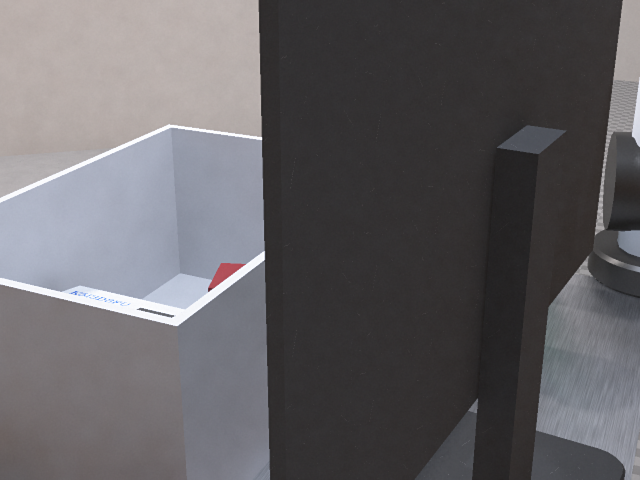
- camera range gap the spot at pixel [107, 135] over the spot at pixel [508, 293] (cm): 317.8
- camera range to the spot at pixel [265, 454] (cm): 73.1
- direct distance the spot at pixel [490, 442]–the spot at pixel [107, 135] (cm): 332.0
